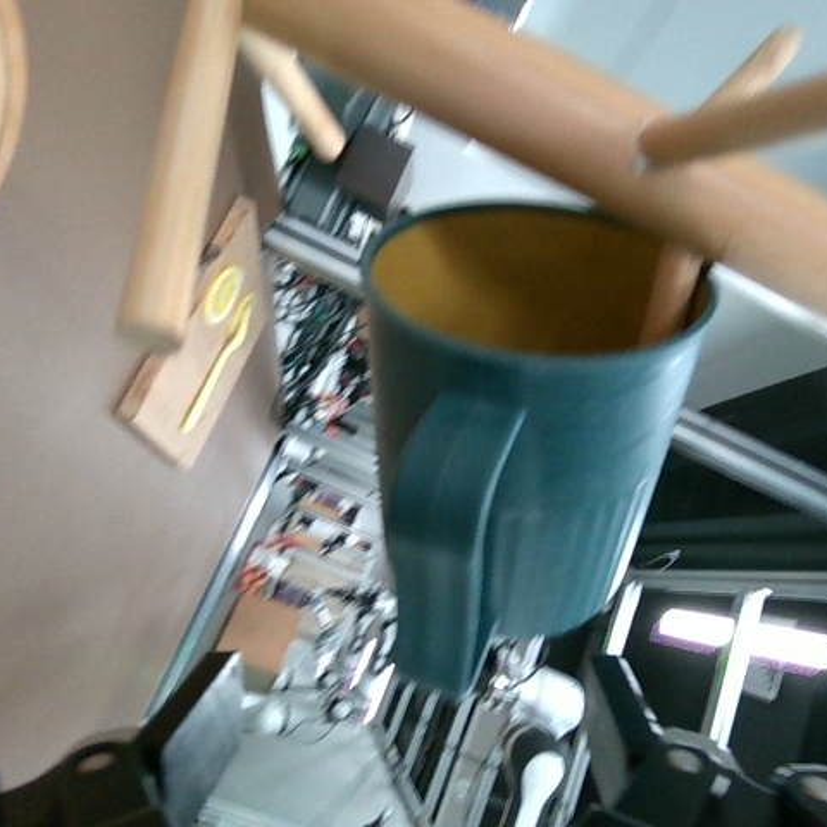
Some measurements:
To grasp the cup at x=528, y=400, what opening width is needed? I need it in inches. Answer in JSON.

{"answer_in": 2.8}

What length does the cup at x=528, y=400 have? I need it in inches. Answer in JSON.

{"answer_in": 4.4}

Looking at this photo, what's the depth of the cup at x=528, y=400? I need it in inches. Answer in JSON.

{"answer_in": 5.3}

